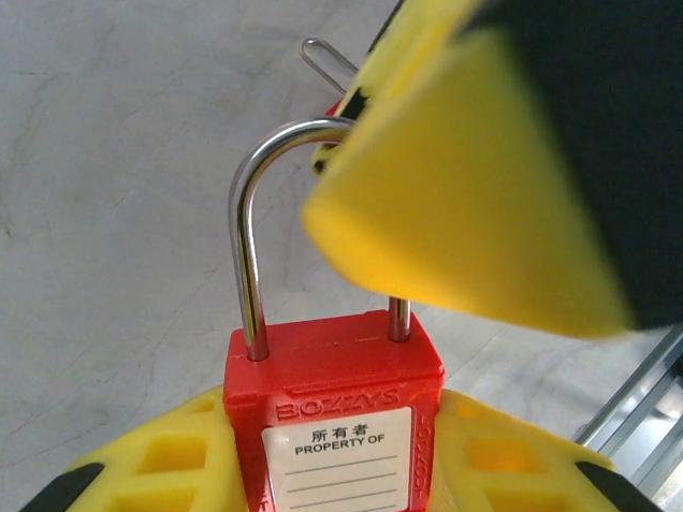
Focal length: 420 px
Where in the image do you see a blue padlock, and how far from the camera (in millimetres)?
I can't find the blue padlock in this picture.
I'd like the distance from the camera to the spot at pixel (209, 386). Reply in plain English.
About 270 millimetres from the camera.
